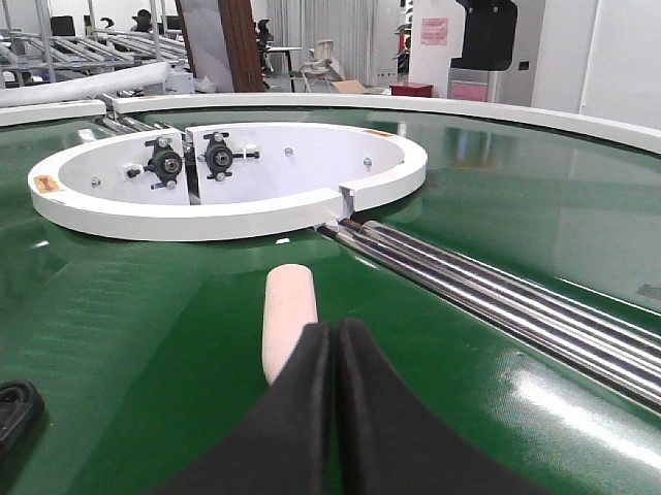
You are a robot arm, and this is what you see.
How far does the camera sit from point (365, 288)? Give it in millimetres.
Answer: About 514 millimetres from the camera.
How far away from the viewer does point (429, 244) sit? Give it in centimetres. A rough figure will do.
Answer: I'd estimate 62 centimetres.
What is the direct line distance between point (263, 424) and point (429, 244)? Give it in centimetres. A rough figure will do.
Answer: Straight line: 55 centimetres.
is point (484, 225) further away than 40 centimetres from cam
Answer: Yes.
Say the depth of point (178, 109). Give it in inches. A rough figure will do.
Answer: It's about 63 inches away.
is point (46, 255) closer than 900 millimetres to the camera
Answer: Yes.
